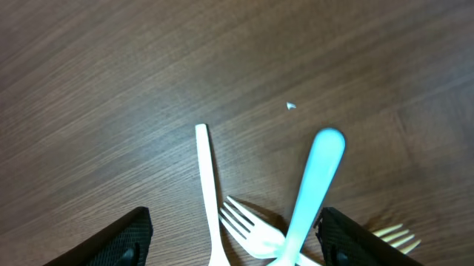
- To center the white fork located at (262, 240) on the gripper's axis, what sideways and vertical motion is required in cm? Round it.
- 2 cm right; 8 cm down
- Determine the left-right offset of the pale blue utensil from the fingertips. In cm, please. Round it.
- 7 cm right
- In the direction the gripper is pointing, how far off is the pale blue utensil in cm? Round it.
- 8 cm
